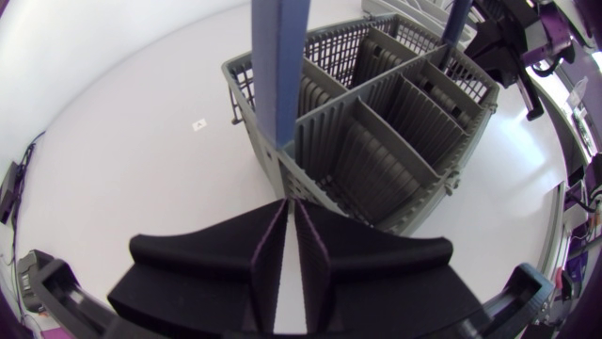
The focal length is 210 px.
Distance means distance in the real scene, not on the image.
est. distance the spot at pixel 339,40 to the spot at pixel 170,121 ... 24.0cm
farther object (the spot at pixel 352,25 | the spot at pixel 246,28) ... the spot at pixel 246,28
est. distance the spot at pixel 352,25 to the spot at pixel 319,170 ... 14.2cm
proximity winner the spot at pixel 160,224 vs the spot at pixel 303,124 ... the spot at pixel 303,124
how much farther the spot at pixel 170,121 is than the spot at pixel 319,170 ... 9.5cm
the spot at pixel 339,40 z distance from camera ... 17.2cm
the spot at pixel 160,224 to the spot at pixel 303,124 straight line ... 19.1cm
